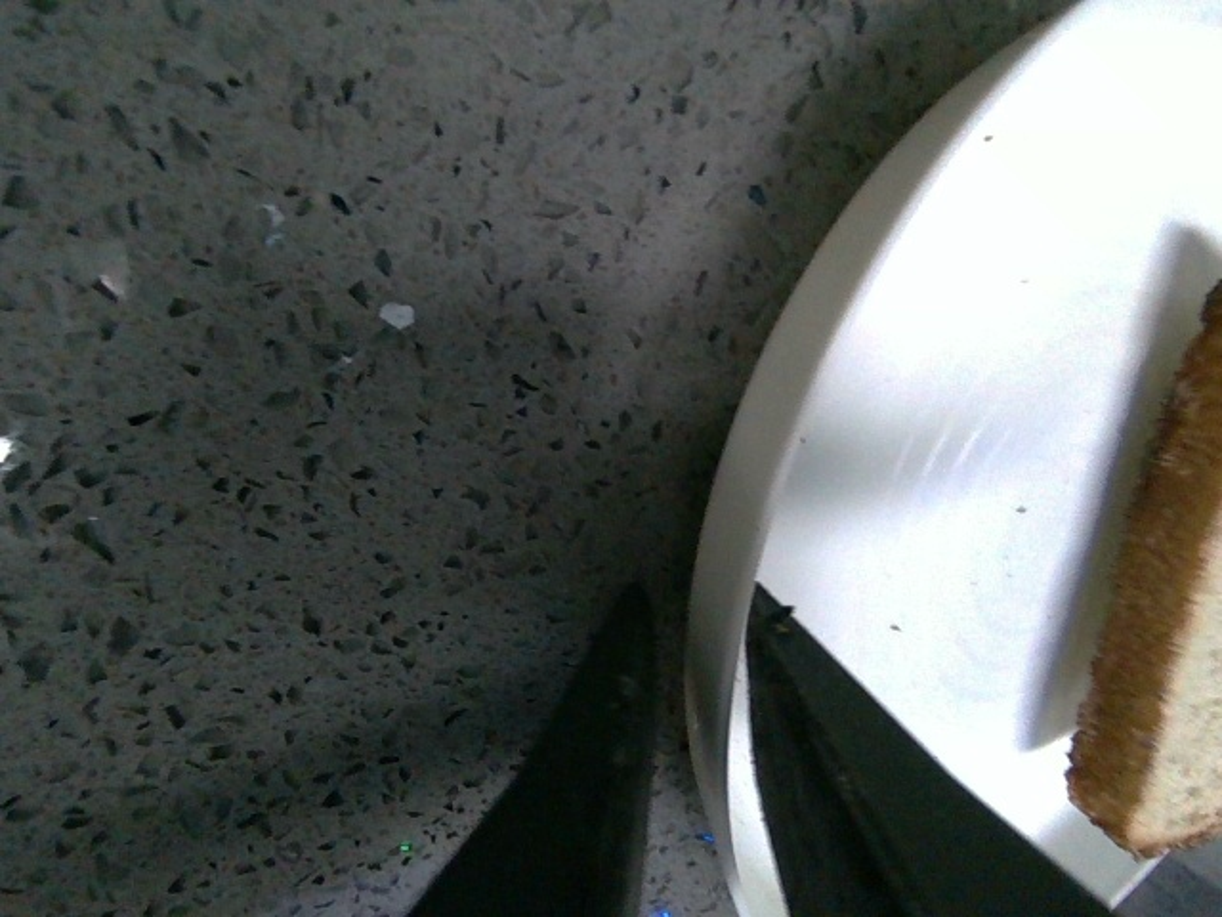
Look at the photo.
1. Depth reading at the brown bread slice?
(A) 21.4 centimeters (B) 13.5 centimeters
(B)
